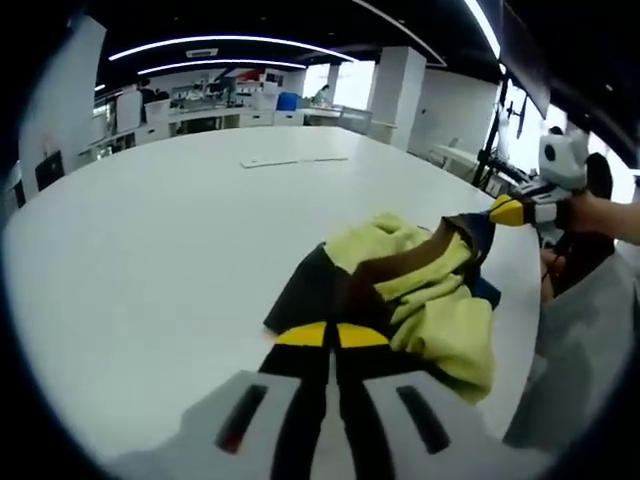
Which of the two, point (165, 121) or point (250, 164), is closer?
point (250, 164)

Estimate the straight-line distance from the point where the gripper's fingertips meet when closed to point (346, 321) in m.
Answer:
0.015

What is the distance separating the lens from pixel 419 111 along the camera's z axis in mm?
4468

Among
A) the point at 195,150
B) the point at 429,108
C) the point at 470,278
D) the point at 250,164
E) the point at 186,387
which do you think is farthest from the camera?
the point at 429,108

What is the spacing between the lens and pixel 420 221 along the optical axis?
333mm

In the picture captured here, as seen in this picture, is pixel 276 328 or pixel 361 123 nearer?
pixel 276 328

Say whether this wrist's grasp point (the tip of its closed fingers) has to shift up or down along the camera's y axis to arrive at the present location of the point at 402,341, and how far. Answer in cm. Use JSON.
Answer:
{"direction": "down", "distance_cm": 2.2}

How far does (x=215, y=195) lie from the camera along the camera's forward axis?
305 mm

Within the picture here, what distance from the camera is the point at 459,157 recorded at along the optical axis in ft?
6.006

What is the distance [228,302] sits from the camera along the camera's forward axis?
160 mm

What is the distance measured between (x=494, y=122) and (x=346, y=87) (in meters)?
6.093

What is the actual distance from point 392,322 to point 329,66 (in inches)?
306.17

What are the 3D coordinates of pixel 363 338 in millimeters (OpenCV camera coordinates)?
(17, 52, 97)

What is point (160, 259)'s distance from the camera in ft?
0.582

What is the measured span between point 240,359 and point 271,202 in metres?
0.234

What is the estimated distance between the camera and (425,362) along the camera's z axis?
0.111 meters

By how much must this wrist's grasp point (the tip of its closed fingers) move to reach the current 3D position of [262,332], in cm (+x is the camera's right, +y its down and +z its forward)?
(-4.9, 2.5, 2.1)

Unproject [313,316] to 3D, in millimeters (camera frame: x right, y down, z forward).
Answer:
(-11, 57, 139)

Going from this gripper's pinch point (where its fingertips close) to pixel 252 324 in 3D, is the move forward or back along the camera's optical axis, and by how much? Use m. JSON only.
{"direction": "forward", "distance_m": 0.025}

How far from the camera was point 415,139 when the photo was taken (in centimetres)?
482.7

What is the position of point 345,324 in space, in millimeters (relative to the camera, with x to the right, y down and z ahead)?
(10, 53, 116)

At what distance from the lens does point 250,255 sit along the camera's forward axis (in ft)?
0.694

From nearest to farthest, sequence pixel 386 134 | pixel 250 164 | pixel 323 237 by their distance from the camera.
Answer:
1. pixel 323 237
2. pixel 250 164
3. pixel 386 134

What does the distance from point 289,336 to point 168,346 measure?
11.0 centimetres

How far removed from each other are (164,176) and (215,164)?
12.9 centimetres

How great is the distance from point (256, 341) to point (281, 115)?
2.530m
